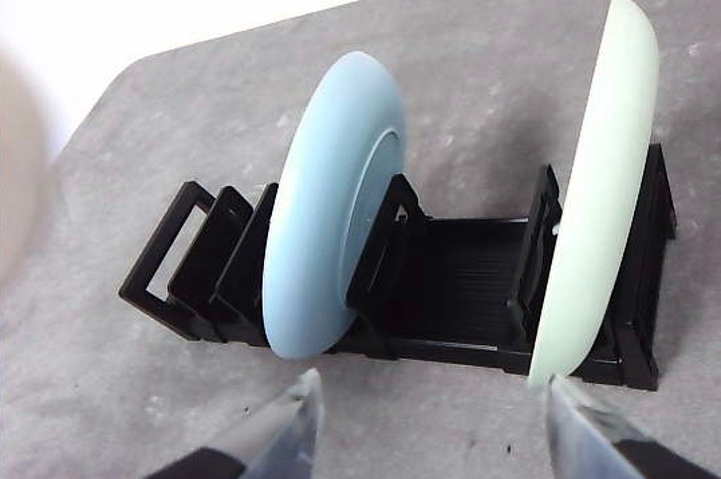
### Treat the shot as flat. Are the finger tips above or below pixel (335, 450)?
above

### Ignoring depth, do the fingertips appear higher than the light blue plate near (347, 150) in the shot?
no

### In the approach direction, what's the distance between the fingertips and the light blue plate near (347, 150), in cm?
20.5 cm

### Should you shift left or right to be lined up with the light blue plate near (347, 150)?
left

